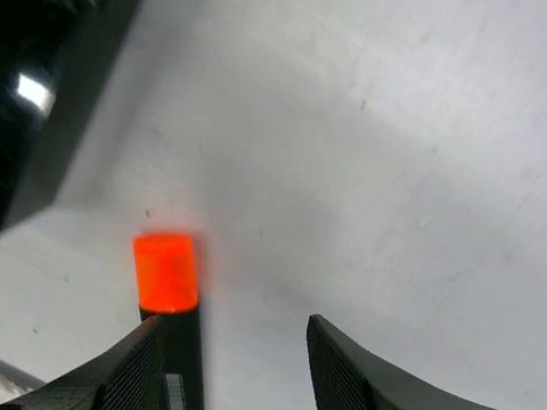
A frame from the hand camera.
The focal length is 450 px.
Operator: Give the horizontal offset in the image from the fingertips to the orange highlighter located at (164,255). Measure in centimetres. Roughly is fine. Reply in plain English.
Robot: The side-to-side move that centers the gripper on the orange highlighter located at (164,255) is 3 cm left.
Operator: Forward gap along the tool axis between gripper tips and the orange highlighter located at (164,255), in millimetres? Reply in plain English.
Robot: To be level with the orange highlighter located at (164,255), the gripper must still advance 43 mm.
